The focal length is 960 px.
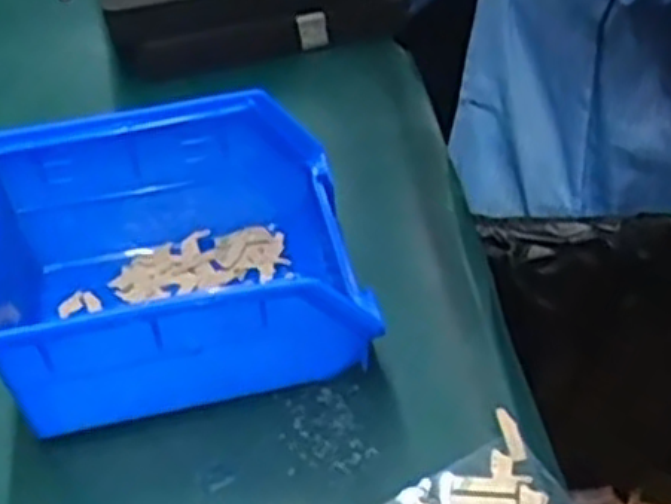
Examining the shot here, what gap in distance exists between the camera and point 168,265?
415mm

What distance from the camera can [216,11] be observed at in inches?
19.39

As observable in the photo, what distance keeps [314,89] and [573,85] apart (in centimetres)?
24.6

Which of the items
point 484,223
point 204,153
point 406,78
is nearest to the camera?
point 204,153

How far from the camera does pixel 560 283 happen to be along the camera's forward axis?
0.65m

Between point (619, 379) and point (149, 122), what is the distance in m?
0.44

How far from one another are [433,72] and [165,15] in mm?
286

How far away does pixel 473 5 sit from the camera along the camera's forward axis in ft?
2.27

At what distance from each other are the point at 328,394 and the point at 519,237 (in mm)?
310

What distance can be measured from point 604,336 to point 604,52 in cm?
19.3

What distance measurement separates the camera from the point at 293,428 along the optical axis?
364mm

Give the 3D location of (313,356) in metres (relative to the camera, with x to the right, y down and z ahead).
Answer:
(-0.008, 0.038, 0.352)

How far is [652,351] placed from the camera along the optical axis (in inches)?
25.88

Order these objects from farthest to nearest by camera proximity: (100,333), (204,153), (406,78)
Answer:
1. (406,78)
2. (204,153)
3. (100,333)

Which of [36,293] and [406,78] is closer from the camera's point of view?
[36,293]

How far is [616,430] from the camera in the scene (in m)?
0.77

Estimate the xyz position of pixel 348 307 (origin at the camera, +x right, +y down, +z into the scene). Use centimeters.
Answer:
(0.5, 1.9, 33.1)

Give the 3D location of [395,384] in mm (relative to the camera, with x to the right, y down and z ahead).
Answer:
(23, 51, 376)

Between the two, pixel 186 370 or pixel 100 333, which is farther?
pixel 186 370

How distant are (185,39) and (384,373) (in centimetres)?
21.9

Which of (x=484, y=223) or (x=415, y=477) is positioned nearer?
(x=415, y=477)

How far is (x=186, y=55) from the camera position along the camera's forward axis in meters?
0.50

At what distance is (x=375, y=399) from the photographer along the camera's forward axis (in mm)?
372
